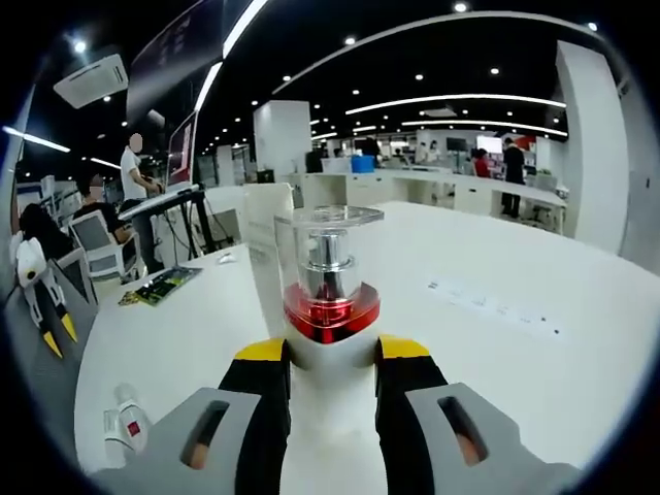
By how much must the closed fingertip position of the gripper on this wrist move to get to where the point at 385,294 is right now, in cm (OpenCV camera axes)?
(6.9, 2.2, 18.8)

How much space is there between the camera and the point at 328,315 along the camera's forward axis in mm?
80

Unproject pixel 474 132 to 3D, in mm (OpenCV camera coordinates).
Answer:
(3700, -2872, 4210)

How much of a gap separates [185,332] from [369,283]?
0.299 m

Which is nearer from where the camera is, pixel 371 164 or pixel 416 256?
pixel 416 256

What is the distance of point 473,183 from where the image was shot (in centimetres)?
184.7

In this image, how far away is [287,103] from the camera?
399.6cm

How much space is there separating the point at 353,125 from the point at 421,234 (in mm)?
5600

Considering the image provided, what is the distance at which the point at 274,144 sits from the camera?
4118 mm

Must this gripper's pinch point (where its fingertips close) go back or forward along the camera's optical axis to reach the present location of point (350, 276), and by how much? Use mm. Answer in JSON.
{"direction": "back", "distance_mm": 48}

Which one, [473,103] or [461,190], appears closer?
[461,190]

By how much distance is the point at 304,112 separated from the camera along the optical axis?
4.253m

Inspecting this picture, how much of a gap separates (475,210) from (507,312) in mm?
1905

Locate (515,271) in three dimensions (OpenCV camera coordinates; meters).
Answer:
(0.363, 0.056, 0.316)

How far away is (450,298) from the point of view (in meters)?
0.284

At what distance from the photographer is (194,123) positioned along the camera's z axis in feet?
1.549

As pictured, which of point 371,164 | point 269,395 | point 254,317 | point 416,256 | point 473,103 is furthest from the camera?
point 473,103

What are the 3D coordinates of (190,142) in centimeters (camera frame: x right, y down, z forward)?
(-41.7, -29.6, 49.2)

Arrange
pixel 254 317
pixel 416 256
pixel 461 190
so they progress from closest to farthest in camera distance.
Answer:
pixel 254 317, pixel 416 256, pixel 461 190

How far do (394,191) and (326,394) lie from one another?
8.706 ft

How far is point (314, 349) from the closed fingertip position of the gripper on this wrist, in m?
0.048

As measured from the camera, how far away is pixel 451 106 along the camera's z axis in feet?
14.098

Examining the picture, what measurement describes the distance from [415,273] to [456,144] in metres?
5.564

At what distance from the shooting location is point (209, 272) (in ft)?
1.382

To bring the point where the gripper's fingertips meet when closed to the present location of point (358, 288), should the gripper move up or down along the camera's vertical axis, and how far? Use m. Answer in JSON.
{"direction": "up", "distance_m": 0.038}

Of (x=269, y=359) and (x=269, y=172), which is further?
(x=269, y=172)

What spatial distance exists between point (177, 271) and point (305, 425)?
1.500 feet
